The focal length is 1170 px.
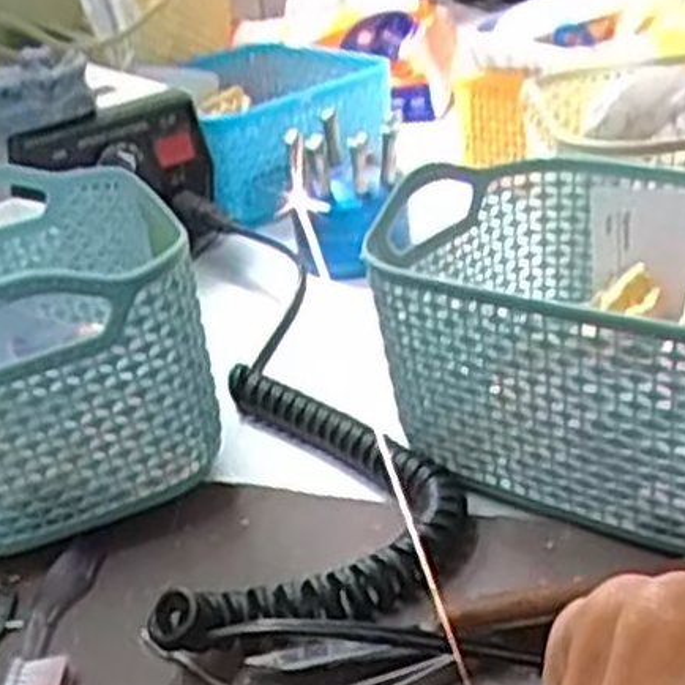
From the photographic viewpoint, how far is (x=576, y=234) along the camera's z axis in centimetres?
45.8

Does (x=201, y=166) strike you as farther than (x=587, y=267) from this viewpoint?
Yes

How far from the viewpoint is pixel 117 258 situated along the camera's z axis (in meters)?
0.496

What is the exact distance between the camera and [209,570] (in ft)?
1.263

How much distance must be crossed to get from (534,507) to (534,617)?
65 mm

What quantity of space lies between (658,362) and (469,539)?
8.8 centimetres

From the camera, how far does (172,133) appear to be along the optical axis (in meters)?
0.595

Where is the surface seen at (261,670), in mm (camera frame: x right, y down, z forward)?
(-23, 94, 328)

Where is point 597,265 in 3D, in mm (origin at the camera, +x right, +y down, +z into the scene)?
(97, -29, 456)

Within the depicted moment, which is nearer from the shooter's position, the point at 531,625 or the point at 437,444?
the point at 531,625

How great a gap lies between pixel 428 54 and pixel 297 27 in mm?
89

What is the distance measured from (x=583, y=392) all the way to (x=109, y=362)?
144 mm

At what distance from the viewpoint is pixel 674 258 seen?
441mm

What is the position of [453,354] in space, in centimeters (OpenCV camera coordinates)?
(3.5, 0.4, 37.3)

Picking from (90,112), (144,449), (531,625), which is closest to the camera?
(531,625)

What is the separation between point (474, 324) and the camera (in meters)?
0.361

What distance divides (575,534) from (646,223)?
129 millimetres

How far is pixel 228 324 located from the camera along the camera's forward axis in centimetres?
59.1

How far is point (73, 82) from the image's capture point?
569 mm

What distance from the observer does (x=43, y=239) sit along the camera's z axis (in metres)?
0.496

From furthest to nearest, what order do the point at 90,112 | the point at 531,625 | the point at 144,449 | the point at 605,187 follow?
the point at 90,112 > the point at 605,187 > the point at 144,449 > the point at 531,625

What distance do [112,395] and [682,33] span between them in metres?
0.436
